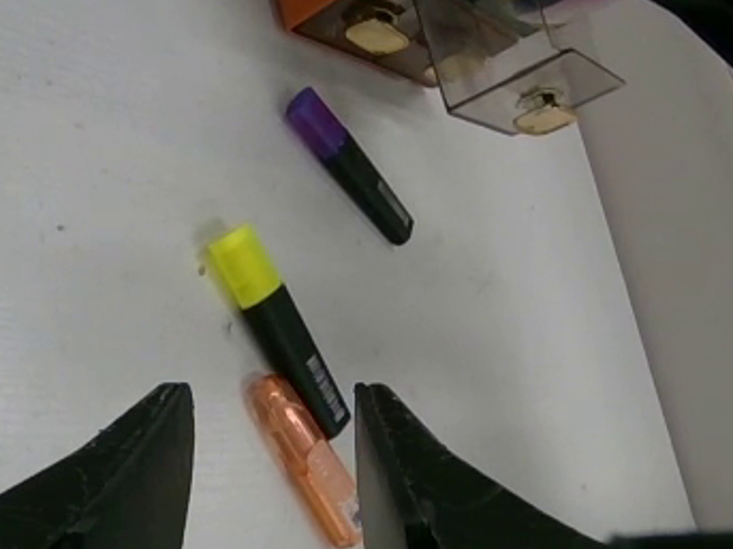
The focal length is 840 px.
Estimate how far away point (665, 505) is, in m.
0.707
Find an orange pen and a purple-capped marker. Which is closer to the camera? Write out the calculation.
Orange pen: at (310, 462), depth ≈ 36.1 cm
Purple-capped marker: at (310, 116), depth ≈ 44.3 cm
Depths: 36.1 < 44.3
Closer: orange pen
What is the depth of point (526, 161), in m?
0.700
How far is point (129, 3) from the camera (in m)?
0.380
